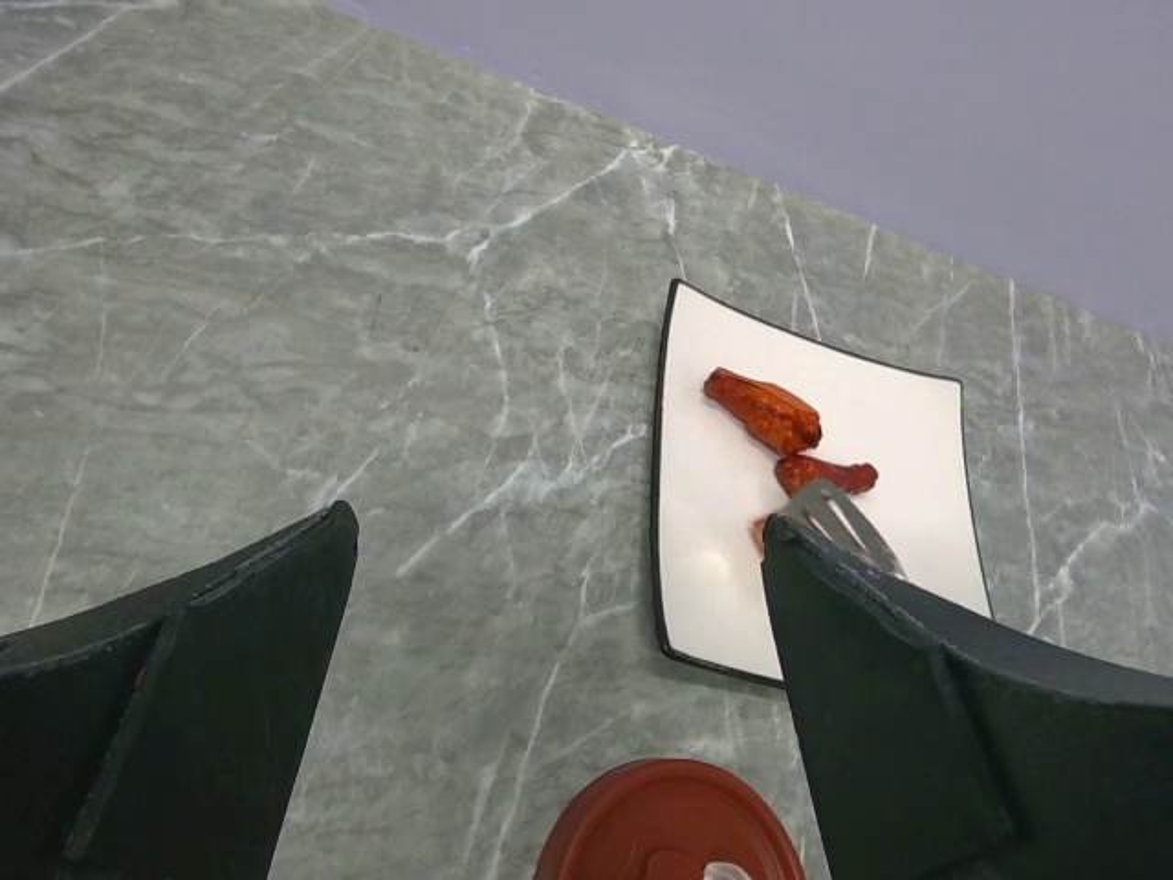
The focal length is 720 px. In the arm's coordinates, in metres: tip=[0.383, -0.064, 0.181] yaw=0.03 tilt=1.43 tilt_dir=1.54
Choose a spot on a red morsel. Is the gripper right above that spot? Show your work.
Red morsel: at (825, 473)
Going straight down, the gripper lands at: (402, 687)
Gap right in the image ≈ 0.203 m
Gap up in the image ≈ 0.125 m
Image right, in the arm's axes = (cos(yaw), sin(yaw)) = (cos(0.03), sin(0.03)) = (1.000, 0.030)
Image up, in the arm's axes = (-sin(yaw), cos(yaw)) = (-0.030, 1.000)
Move = gap right * image right + gap up * image up = 0.203 * (1.000, 0.030) + 0.125 * (-0.030, 1.000) = (0.199, 0.131) m
New position = tip + move = (0.383, -0.064) + (0.199, 0.131) = (0.582, 0.067) m
Length of the move = sqrt(0.199^2 + 0.131^2) = 0.238 m
Lined up (within 0.02 m)? 0.238 >= 0.02, so no
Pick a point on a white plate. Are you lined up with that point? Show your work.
White plate: at (708, 569)
Going straight down, the gripper lands at: (402, 687)
Gap right in the image ≈ 0.133 m
Gap up in the image ≈ 0.064 m
Image right, in the arm's axes = (cos(yaw), sin(yaw)) = (cos(0.03), sin(0.03)) = (1.000, 0.030)
Image up, in the arm's axes = (-sin(yaw), cos(yaw)) = (-0.030, 1.000)
Move = gap right * image right + gap up * image up = 0.133 * (1.000, 0.030) + 0.064 * (-0.030, 1.000) = (0.131, 0.068) m
New position = tip + move = (0.383, -0.064) + (0.131, 0.068) = (0.514, 0.004) m
Length of the move = sqrt(0.131^2 + 0.068^2) = 0.148 m
Lined up (within 0.02 m)? 0.148 >= 0.02, so no
